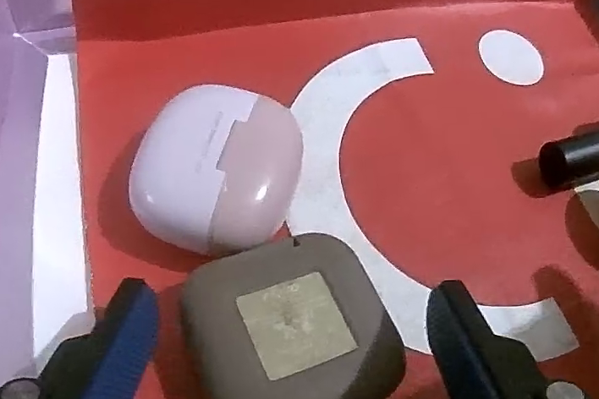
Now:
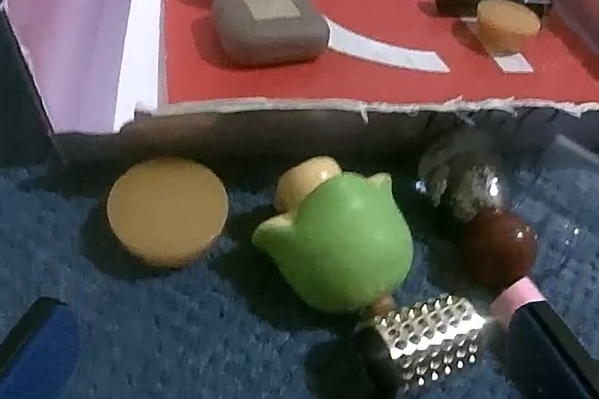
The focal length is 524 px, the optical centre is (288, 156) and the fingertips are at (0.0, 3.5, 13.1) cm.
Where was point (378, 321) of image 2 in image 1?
out of view
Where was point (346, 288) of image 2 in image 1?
out of view
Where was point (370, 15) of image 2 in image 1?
[445, 216]
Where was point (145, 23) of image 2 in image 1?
[63, 284]
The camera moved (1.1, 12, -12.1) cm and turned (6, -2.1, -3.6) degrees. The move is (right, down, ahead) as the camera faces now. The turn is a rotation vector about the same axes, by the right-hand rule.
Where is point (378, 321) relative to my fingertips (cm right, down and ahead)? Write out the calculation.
Same point in image 1: out of view, so can't triangulate
Depth ≈ 13.7 cm
Right of the camera ≈ 2.5 cm
Down from the camera ≈ 4.5 cm
From the fingertips = (right, down, depth) − fingertips = (2.5, 4.5, 13.7) − (0.0, 3.5, 13.1) = (2.5, 1.0, 0.6) cm
Between the fingers? maybe
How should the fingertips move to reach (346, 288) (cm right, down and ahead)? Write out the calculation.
Same point in image 1: out of view, so can't triangulate
Depth ≈ 14.2 cm
Right of the camera = (x − centre x) × depth / focal length = (346 − 288) × 14.2 / 524 = 1.6 cm
Down from the camera = (y − centre y) × depth / focal length = (288 − 156) × 14.2 / 524 = 3.6 cm
From the fingertips = (right, down, depth) − fingertips = (1.6, 3.6, 14.2) − (0.0, 3.5, 13.1) = (1.6, 0.1, 1.1) cm
Between the fingers? maybe
